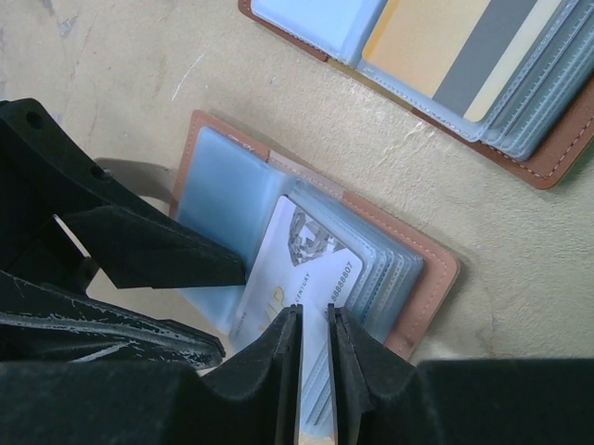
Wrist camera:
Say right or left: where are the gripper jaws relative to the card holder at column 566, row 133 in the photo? left
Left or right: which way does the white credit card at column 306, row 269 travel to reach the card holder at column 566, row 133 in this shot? right
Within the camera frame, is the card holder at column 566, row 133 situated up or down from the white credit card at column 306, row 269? up
